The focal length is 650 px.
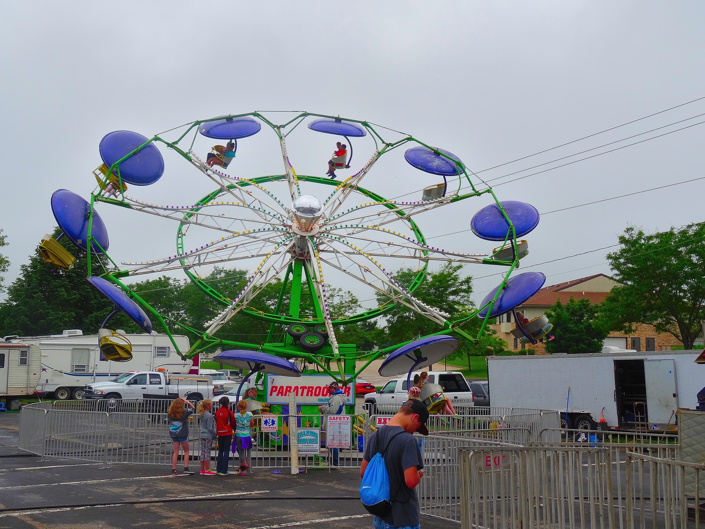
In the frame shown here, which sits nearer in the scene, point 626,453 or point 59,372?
point 626,453

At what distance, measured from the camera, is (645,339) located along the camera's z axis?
181ft

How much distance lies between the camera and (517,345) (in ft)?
228

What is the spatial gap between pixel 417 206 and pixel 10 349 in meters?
19.8

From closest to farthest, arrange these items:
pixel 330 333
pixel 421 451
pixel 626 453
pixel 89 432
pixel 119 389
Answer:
1. pixel 626 453
2. pixel 421 451
3. pixel 89 432
4. pixel 330 333
5. pixel 119 389

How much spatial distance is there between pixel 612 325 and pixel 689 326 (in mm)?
4132

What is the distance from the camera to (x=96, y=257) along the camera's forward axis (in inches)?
712

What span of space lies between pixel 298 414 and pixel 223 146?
8.83 meters

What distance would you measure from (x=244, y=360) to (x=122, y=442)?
3.09 meters

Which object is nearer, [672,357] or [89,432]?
[89,432]

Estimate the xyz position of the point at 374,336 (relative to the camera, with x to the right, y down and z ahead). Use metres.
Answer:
(1.59, 5.22, 47.73)

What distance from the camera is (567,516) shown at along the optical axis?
9.35m

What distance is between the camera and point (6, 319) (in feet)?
160

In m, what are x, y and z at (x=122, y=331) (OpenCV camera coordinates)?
(-7.93, 2.32, 22.53)

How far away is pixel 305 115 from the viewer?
19396mm

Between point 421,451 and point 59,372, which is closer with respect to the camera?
point 421,451

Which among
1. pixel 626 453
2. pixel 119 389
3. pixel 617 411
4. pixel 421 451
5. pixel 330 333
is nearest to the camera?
pixel 626 453

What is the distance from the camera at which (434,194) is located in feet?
65.6

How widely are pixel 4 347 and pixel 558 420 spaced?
23.5m

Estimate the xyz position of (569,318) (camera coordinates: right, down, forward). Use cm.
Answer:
(1527, 381, 4602)

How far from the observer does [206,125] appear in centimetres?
1841

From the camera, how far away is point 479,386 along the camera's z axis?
29.1 metres

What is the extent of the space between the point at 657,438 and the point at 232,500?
496 inches
